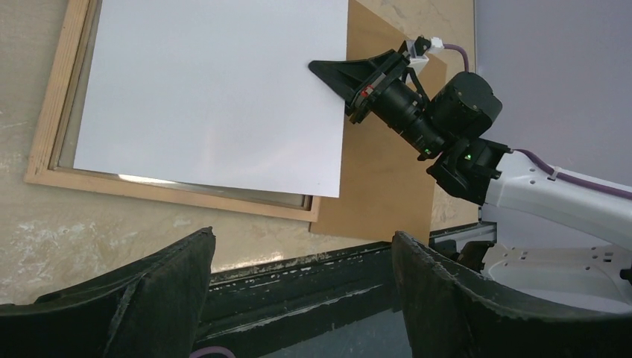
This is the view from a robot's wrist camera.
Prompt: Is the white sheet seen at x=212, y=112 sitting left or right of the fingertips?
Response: Left for the white sheet.

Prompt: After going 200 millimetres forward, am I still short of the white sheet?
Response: yes

